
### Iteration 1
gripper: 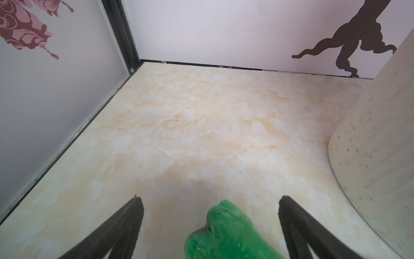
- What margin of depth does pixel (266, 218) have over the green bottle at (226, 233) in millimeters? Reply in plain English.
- 50 mm, approximately.
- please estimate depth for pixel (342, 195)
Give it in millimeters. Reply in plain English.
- Somewhere near 182 mm.

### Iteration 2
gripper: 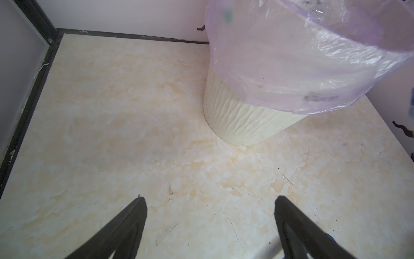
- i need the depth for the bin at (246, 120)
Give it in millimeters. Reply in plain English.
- Its depth is about 271 mm.
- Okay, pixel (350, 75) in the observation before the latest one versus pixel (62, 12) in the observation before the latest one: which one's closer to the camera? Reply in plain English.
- pixel (62, 12) in the observation before the latest one
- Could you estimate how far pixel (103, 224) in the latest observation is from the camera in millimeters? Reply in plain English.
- Depth: 266 mm.
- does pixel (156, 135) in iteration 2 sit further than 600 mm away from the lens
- nope
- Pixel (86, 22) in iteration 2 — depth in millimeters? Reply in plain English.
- Somewhere near 453 mm.
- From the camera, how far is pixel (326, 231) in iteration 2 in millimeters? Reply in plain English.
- 340 mm.
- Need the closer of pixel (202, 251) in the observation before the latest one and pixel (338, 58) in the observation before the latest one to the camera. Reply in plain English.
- Pixel (202, 251) in the observation before the latest one is nearer.
